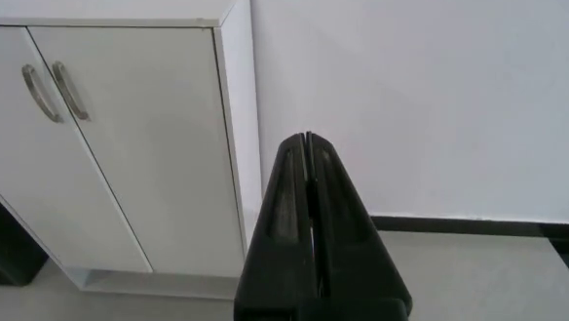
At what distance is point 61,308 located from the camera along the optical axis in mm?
966

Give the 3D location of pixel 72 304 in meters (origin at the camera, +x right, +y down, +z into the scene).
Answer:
(-0.645, 0.440, 0.958)

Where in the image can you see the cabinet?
(118, 153)

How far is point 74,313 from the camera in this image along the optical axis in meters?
0.947

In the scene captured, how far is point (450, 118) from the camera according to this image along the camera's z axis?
2.495 ft

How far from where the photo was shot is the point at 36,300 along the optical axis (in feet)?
3.208

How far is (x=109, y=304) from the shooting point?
940 mm

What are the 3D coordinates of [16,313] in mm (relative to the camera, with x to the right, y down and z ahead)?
(-814, 465, 954)

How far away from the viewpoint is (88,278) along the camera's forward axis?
0.973 m

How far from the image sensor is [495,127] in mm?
767

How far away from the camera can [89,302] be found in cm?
95.3
